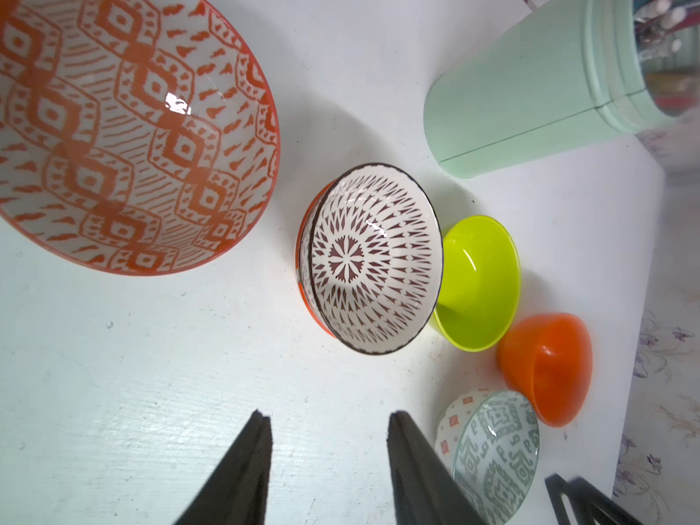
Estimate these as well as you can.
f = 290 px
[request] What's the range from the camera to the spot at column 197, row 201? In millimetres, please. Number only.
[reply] 165
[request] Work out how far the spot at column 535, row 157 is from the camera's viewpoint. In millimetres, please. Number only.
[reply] 256
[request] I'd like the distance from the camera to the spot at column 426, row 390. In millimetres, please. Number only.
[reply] 312
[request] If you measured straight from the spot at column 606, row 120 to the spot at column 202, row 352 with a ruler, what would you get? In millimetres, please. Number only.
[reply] 308
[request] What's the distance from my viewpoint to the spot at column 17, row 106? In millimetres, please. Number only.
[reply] 113
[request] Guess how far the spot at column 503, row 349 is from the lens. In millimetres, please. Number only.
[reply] 338
